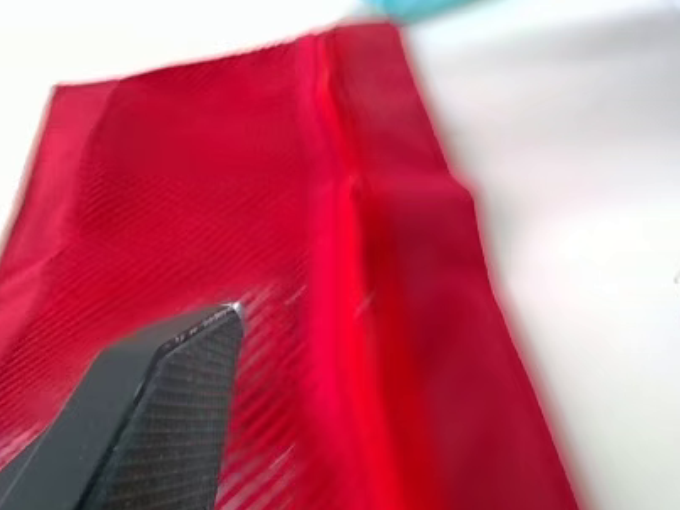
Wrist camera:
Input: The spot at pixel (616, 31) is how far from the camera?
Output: About 294 millimeters
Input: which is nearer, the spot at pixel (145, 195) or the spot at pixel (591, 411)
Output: The spot at pixel (591, 411)
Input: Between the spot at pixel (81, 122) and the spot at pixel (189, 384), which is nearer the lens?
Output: The spot at pixel (189, 384)
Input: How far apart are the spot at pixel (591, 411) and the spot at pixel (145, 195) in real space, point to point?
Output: About 173 millimeters
